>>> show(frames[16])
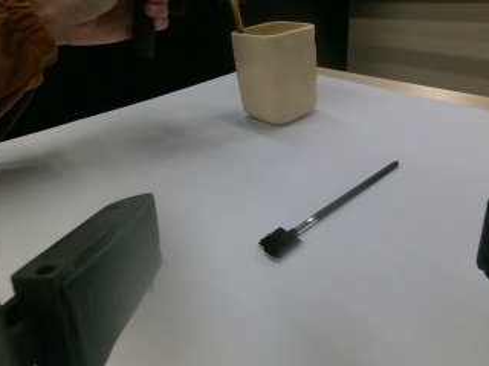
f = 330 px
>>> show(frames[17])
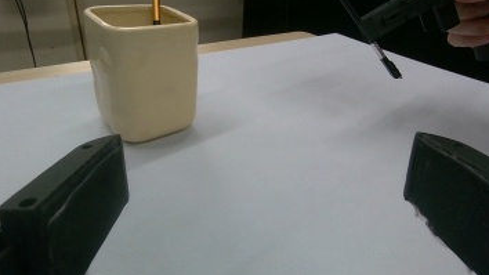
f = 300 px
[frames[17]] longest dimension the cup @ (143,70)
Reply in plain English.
It's about 13.5 cm long.
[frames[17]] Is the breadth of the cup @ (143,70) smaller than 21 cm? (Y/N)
Y
